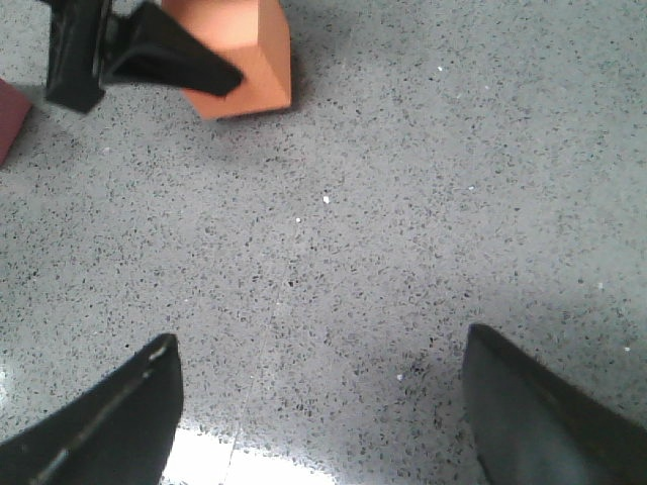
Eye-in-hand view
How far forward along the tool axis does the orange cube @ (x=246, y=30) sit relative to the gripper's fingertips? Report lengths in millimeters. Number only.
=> 195
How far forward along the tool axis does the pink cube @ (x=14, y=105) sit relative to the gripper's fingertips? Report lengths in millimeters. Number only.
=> 276
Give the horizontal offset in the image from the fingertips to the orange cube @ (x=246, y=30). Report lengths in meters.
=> left: 0.04
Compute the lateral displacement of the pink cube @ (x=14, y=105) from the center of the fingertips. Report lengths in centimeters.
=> left: 23
